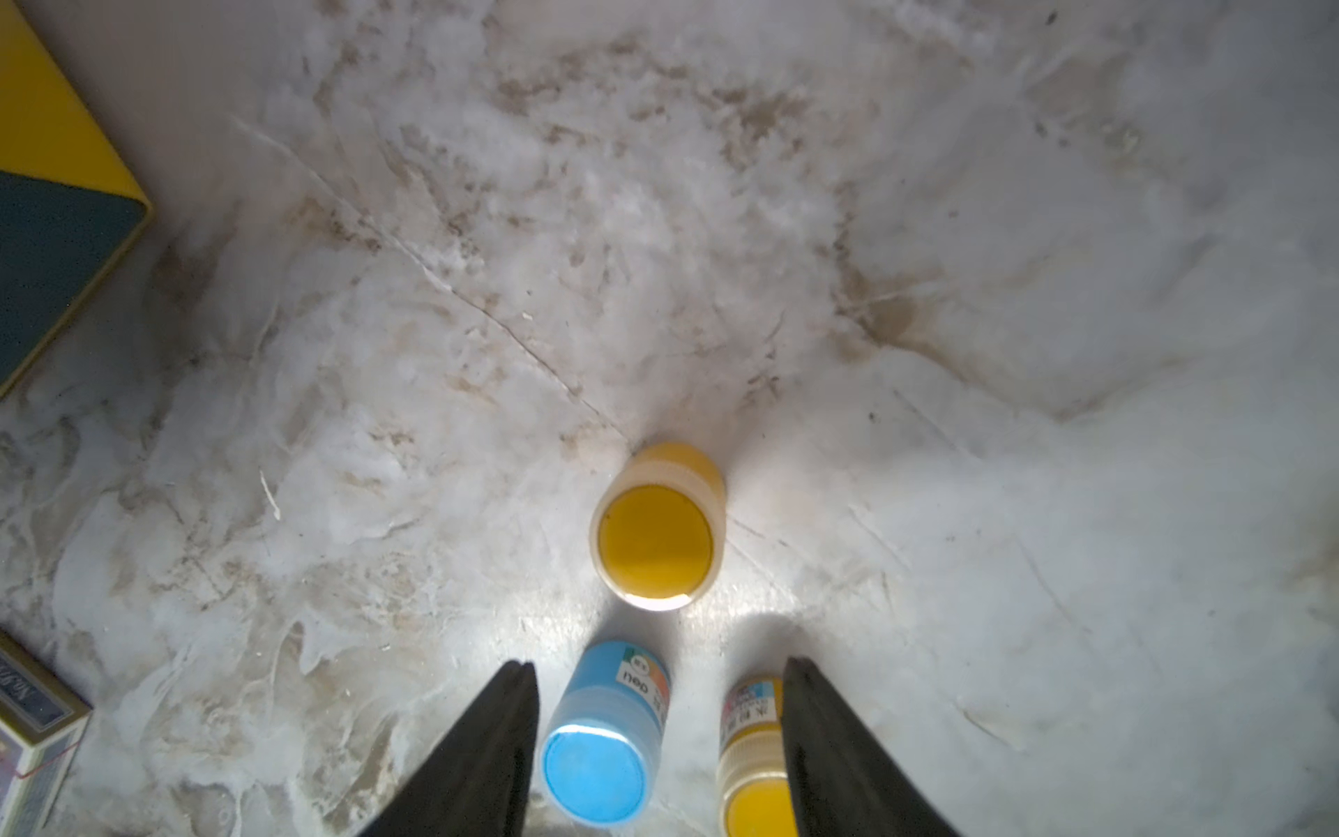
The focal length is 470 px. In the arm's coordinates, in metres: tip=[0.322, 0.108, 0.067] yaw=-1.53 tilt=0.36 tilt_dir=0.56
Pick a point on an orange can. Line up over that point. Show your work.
Orange can: pixel (657, 528)
Going straight down, the gripper lands at: (679, 620)
Error right in the picture: about -0.006 m
Error up in the picture: about 0.022 m
Picture right, in the arm's axes = (cos(yaw), sin(yaw)) = (cos(-1.53), sin(-1.53)) = (0.041, -0.999)
Picture up, in the arm's axes = (-sin(yaw), cos(yaw)) = (0.999, 0.041)
Move = error right * picture right + error up * picture up = -0.006 * (0.041, -0.999) + 0.022 * (0.999, 0.041) = (0.022, 0.007) m
Target = tip + move = (0.322, 0.108) + (0.022, 0.007) = (0.344, 0.115) m
Length of the move = sqrt(0.022^2 + 0.007^2) = 0.023 m
Already lined up (within 0.02 m)? 0.023 >= 0.02, so no
